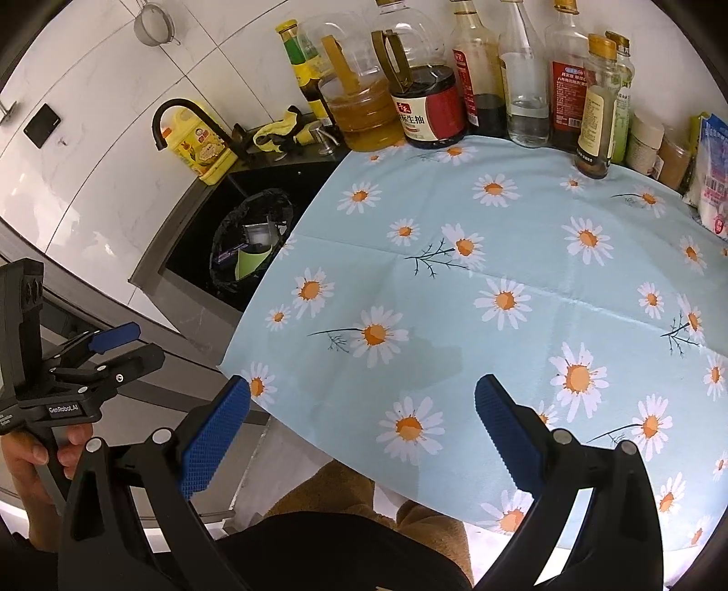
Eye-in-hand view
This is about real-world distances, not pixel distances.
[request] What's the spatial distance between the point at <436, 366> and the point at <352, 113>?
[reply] Roughly 37.6 cm.
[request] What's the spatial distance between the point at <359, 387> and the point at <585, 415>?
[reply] Roughly 21.7 cm.
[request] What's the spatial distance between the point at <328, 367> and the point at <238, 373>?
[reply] Roughly 13.1 cm.
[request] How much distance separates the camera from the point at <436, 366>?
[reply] The depth is 24.2 cm.
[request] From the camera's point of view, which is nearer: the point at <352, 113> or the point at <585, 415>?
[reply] It's the point at <585, 415>.
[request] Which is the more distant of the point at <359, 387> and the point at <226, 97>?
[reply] It would be the point at <226, 97>.
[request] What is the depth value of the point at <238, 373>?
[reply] It's roughly 32.5 cm from the lens.
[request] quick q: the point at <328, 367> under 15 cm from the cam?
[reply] No.
